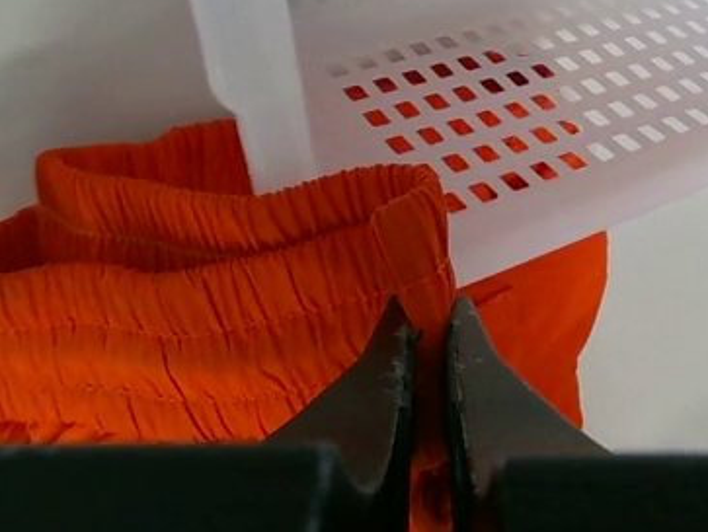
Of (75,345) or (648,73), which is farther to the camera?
(648,73)

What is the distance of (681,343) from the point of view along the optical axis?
17.69 inches

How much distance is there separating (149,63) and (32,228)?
0.208 feet

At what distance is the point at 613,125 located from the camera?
0.23 metres

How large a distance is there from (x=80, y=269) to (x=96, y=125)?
2.98 inches

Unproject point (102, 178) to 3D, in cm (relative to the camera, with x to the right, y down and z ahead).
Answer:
(-6.1, -2.2, 19.4)

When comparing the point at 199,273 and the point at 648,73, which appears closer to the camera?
the point at 199,273

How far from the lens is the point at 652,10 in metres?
0.27

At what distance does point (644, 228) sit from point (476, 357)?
303 millimetres

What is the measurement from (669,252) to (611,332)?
0.176ft

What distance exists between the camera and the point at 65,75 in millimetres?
230

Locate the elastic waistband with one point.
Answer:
[201, 308]

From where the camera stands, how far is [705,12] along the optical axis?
10.70 inches

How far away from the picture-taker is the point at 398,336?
0.12 m

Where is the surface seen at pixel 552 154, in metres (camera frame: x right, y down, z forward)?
(0.058, -0.033, 0.219)

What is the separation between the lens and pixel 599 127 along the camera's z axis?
0.23 metres

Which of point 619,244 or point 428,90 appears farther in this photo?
point 619,244

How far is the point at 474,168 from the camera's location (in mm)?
214
